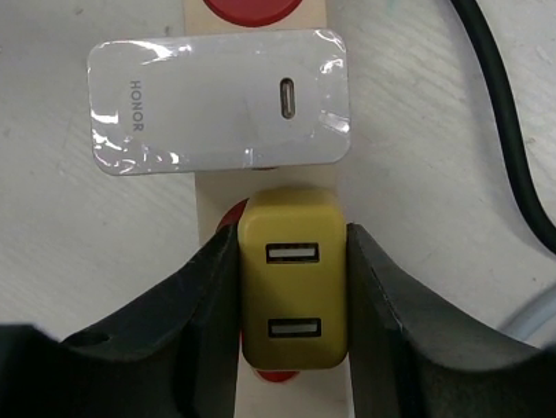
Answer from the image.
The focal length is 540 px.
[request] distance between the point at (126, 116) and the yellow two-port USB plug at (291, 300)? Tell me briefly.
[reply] Looks like 5.5 centimetres.
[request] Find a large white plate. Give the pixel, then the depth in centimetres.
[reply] I can't spot any large white plate.
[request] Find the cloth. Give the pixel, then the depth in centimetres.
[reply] I can't see the cloth here.
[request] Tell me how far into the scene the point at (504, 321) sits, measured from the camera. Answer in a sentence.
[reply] It's about 19.6 centimetres away.
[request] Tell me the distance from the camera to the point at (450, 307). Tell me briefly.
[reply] 9.0 centimetres, roughly.
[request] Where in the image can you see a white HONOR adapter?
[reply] (218, 102)
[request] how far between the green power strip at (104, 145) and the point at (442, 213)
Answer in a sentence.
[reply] I'd need a view that shows the green power strip, and this one doesn't.
